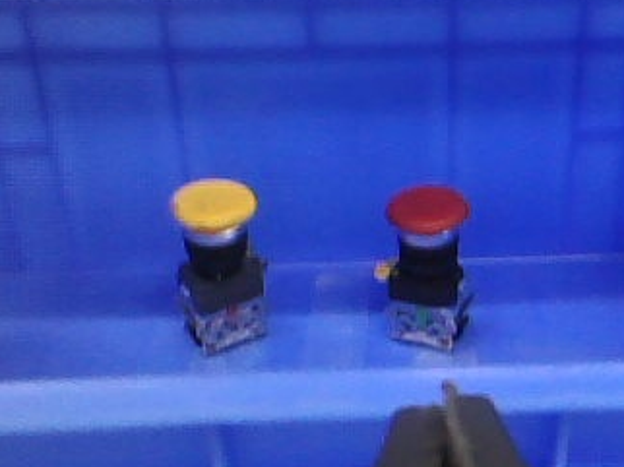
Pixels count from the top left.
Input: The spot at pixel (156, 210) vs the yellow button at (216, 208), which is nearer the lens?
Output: The yellow button at (216, 208)
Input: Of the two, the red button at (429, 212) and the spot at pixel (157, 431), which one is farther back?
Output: The red button at (429, 212)
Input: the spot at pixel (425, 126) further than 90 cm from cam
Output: Nope
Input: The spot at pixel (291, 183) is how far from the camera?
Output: 49.1 cm
